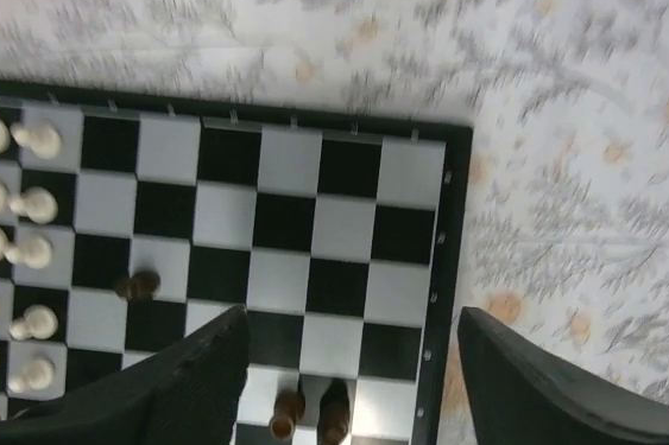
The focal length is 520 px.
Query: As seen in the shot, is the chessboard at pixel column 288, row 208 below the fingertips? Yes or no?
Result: No.
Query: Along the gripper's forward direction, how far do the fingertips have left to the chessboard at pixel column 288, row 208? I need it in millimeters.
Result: 112 mm.
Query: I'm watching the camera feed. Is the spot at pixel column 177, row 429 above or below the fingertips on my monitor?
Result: Below.
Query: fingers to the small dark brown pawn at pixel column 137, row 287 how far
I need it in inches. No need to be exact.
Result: 7 in.
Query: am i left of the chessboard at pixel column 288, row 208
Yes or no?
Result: No.
